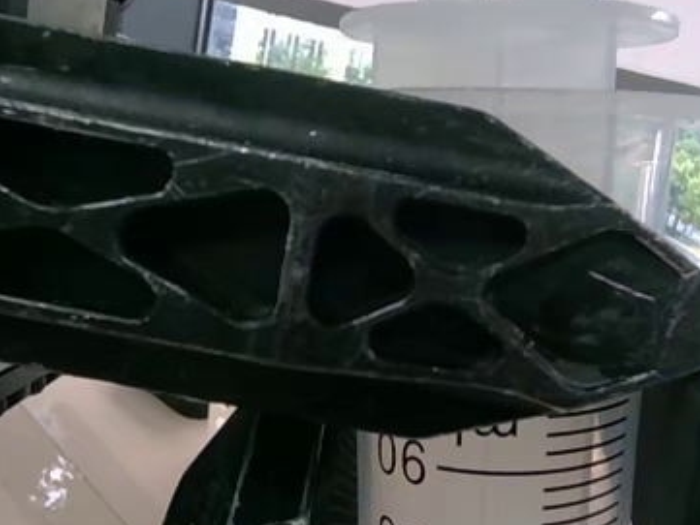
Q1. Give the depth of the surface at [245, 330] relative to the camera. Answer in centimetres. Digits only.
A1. 6.0

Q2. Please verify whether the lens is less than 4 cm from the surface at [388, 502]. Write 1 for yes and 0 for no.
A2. 0

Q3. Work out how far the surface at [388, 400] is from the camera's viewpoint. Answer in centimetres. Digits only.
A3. 6.2

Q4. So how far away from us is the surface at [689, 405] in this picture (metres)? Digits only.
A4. 0.072

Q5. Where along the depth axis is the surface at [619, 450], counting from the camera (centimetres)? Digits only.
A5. 8.3

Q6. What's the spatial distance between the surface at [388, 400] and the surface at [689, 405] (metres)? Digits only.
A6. 0.032

